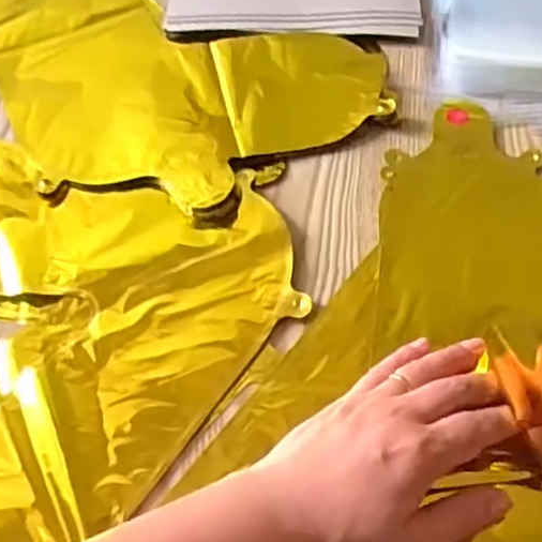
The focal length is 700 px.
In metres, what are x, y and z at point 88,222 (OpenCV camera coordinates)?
(-0.118, -0.031, 0.471)

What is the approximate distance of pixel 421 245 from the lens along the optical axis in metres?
0.439

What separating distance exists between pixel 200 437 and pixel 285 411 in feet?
0.159

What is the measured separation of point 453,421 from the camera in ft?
1.081

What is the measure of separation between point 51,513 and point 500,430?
0.234m

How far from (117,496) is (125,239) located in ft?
0.541

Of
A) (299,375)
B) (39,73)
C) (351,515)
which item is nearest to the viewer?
(351,515)

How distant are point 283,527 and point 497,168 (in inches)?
11.04

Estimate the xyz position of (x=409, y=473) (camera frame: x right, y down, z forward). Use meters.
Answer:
(0.063, 0.093, 0.313)

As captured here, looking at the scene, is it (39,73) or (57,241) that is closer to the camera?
(57,241)

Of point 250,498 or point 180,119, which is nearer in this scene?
point 250,498

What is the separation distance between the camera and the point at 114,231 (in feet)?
1.519

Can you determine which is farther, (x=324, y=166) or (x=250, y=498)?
(x=324, y=166)

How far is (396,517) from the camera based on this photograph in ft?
1.014

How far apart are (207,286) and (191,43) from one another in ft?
0.726

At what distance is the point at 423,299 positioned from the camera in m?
0.419

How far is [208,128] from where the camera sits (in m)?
0.499

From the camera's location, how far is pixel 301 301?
41.7cm

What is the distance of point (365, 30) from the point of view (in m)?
0.553

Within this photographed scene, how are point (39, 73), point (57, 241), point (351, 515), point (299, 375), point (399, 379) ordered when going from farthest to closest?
1. point (39, 73)
2. point (57, 241)
3. point (299, 375)
4. point (399, 379)
5. point (351, 515)

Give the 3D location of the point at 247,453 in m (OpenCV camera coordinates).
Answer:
(-0.012, 0.099, 0.379)

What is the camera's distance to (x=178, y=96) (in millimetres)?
522

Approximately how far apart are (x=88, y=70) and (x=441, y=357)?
1.158ft
